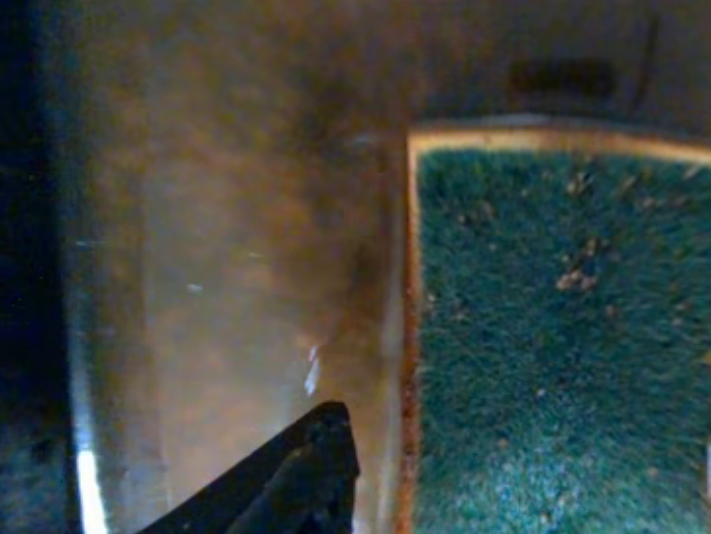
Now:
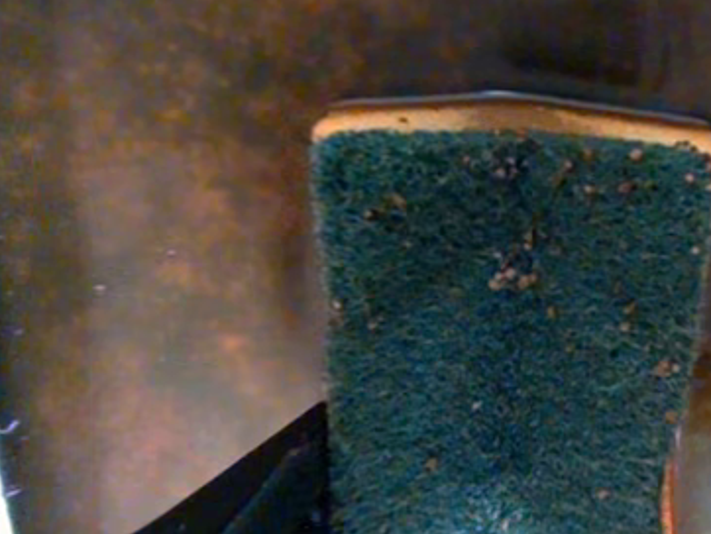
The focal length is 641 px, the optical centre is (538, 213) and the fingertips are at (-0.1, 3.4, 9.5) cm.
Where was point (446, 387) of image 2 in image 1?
[517, 374]
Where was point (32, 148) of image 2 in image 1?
[137, 162]
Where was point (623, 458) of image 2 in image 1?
[674, 438]
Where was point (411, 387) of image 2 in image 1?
[488, 373]
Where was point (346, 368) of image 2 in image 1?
[436, 353]
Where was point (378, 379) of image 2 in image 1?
[462, 365]
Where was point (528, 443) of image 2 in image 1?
[585, 427]
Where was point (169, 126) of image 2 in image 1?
[260, 145]
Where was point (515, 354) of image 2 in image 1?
[575, 347]
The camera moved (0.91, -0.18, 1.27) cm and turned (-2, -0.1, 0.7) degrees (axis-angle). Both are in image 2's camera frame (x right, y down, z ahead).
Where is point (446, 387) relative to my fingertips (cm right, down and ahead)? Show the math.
In image 1: (517, 374)
Lens distortion: small
Corrected for the turn = (517, 374) rotated by (2, 0.1, -0.7) degrees = (520, 351)
Shift in x = 520 - 446 = 74 px
Pixels from centre = 520 - 538 = -18 px
Depth = (focal length * move right - pixels from centre * move ahead) / shift = (641 * 0.91 - (-18) * 1.27) / 74 = (583.31 - (-22.86)) / 74 = 606.17 / 74 = 8.2 cm
Right of the camera = (x - centre x) * depth / focal length = (446 - 538) * 8.2 / 641 = -1.2 cm
Down from the camera = (y - centre y) * depth / focal length = (387 - 213) * 8.2 / 641 = 2.2 cm
Offset = (right, down, depth) - fingertips = (-1.2, 2.2, 8.2) - (-0.1, 3.4, 9.5) = (-1.1, -1.2, -1.3) cm
If I closed now, would that point be between the fingertips? maybe
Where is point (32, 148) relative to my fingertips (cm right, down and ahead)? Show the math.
In image 1: (137, 162)
Lens distortion: small
Corrected for the turn = (137, 162) rotated by (2, 0.1, -0.7) degrees = (137, 144)
Shift in x = 137 - 32 = 105 px
Pixels from centre = 137 - 538 = -401 px
Depth = (focal length * move right - pixels from centre * move ahead) / shift = (641 * 0.91 - (-401) * 1.27) / 105 = (583.31 - (-509.27)) / 105 = 1092.58 / 105 = 10.4 cm
Right of the camera = (x - centre x) * depth / focal length = (32 - 538) * 10.4 / 641 = -8.2 cm
Down from the camera = (y - centre y) * depth / focal length = (148 - 213) * 10.4 / 641 = -1.1 cm
Offset = (right, down, depth) - fingertips = (-8.2, -1.1, 10.4) - (-0.1, 3.4, 9.5) = (-8.1, -4.5, 0.9) cm
If I closed now, would that point be between the fingertips? no
